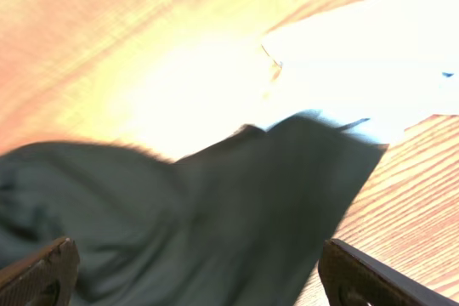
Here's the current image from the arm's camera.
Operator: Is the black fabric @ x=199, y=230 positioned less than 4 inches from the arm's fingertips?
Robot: No.
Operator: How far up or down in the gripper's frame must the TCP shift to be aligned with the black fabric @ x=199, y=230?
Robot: 4.9 inches down.
